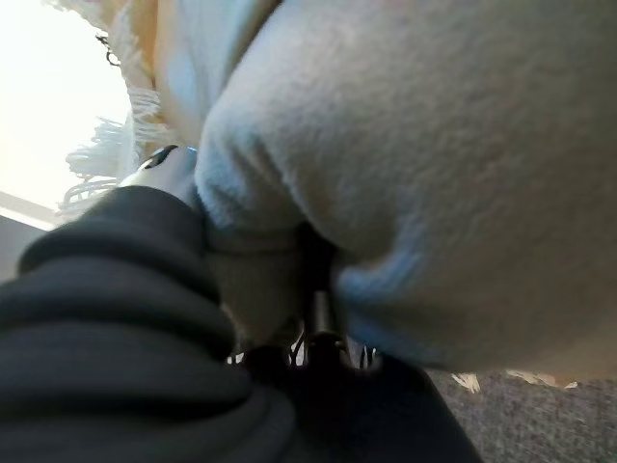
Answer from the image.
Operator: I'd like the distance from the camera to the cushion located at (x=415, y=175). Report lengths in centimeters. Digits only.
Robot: 5.2
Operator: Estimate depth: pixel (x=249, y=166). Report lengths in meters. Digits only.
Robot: 0.061
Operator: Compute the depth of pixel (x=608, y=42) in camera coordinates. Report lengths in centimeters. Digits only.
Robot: 4.2
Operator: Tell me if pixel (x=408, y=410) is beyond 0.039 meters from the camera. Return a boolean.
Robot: true
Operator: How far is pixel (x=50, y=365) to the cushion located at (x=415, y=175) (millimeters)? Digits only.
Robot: 61
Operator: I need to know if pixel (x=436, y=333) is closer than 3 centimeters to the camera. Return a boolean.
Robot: false
